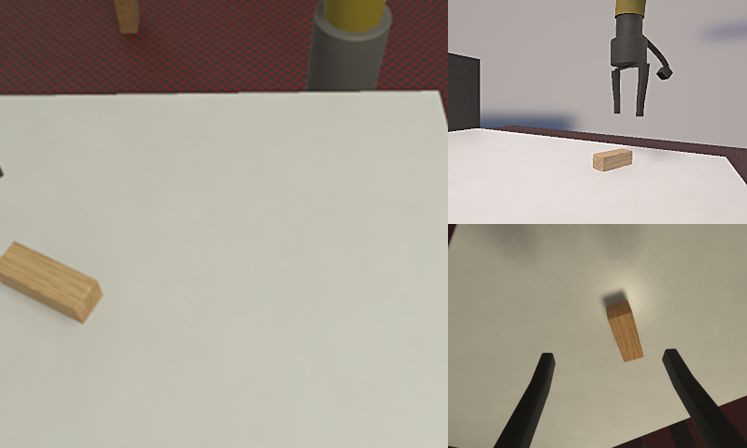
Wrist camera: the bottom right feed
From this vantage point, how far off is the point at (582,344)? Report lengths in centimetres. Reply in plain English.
The point at (582,344) is at a depth of 27.3 cm.
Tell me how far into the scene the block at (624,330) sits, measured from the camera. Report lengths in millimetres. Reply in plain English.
The camera sees the block at (624,330) at a depth of 219 mm.
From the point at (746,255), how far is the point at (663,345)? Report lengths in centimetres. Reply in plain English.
The 3D distance between the point at (746,255) and the point at (663,345) comes to 15.5 cm.
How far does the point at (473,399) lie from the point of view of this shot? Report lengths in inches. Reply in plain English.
From the viewpoint of this photo, the point at (473,399) is 14.2 in away.
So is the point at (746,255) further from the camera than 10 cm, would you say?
yes
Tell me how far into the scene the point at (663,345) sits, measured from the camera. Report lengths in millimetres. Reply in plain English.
Measured from the camera, the point at (663,345) is 283 mm away.
